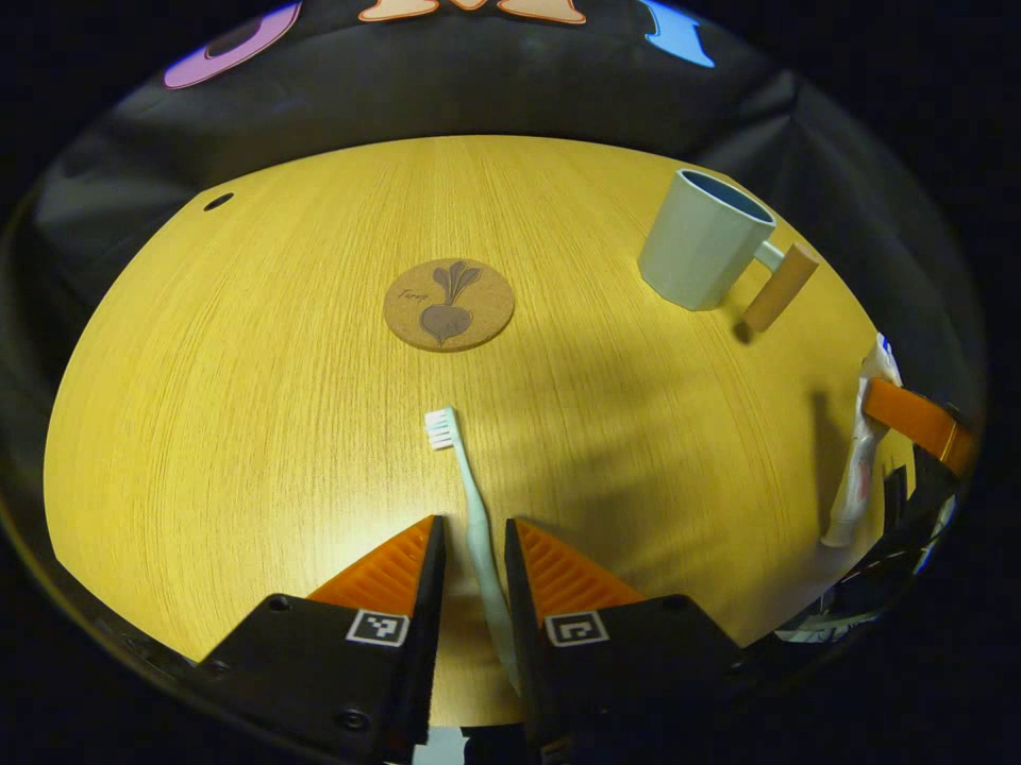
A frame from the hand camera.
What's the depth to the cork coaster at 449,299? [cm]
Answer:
21.3
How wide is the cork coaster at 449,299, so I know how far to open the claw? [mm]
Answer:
83
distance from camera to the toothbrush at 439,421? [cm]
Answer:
16.6
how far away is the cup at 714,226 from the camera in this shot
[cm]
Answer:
14.1
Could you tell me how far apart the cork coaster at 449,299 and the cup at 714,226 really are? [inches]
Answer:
7.0
